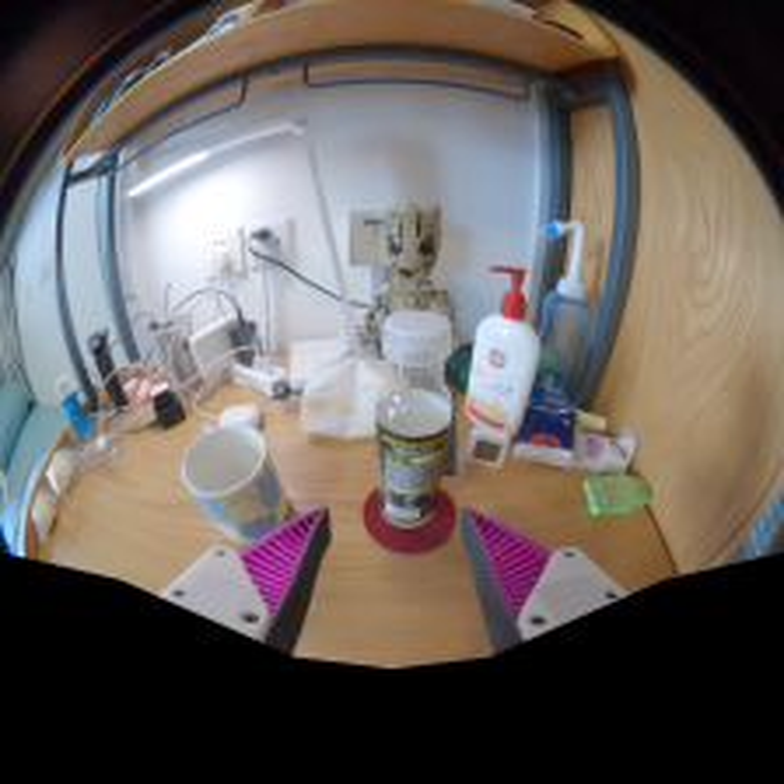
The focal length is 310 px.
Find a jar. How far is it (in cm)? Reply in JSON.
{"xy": [414, 414], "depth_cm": 19.8}
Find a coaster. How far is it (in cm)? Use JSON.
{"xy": [439, 526], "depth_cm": 27.2}
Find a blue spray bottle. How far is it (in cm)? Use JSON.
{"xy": [568, 313], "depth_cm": 34.0}
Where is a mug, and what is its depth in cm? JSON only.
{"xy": [229, 470], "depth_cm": 27.0}
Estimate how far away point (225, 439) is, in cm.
25.5
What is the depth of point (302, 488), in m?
0.316
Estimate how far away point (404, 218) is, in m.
0.347
